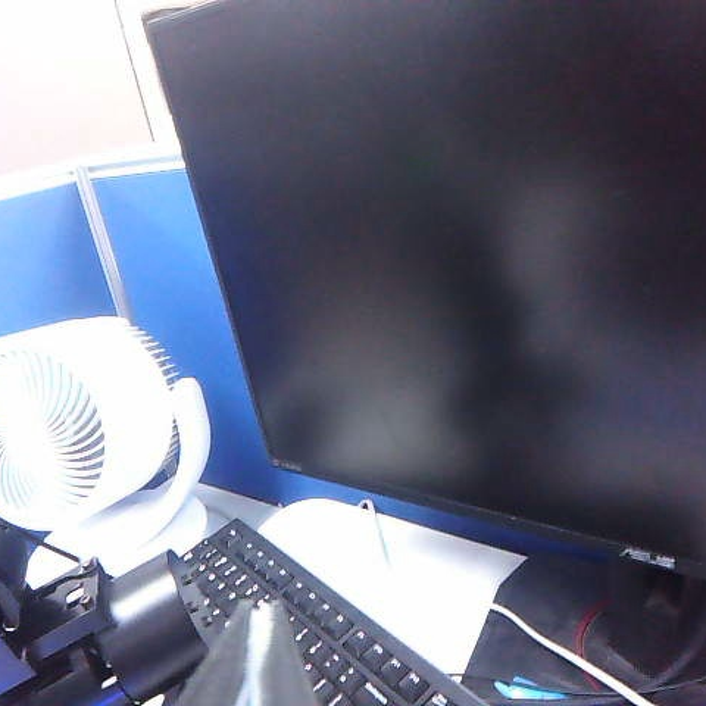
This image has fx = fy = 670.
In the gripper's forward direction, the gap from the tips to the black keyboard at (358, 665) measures 23.5 cm.
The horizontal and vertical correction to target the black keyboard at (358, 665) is 3.0 cm to the right and 36.9 cm down.
